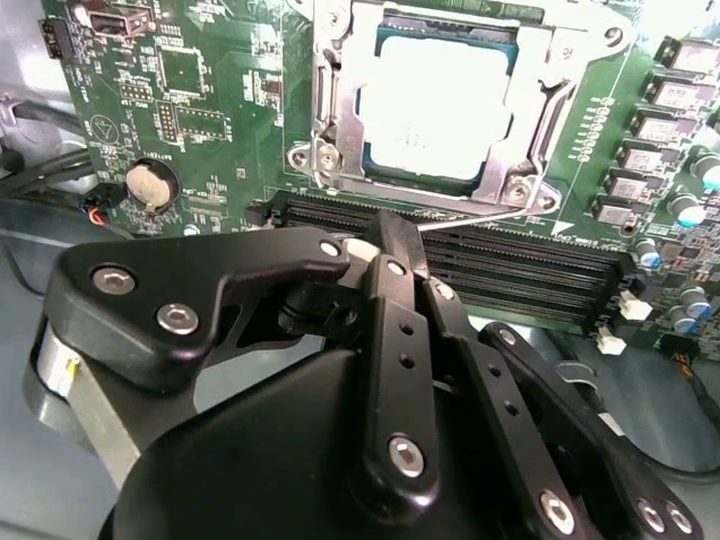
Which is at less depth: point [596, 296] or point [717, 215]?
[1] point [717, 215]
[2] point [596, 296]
1
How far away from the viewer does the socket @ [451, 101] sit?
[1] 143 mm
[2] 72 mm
1
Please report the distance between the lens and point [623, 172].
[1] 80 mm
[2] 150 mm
2
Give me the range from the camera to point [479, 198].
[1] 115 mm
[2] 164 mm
2
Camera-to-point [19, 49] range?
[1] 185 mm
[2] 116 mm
1
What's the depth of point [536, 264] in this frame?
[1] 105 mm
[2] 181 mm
2
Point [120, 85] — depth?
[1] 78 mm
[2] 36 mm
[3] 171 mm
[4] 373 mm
3
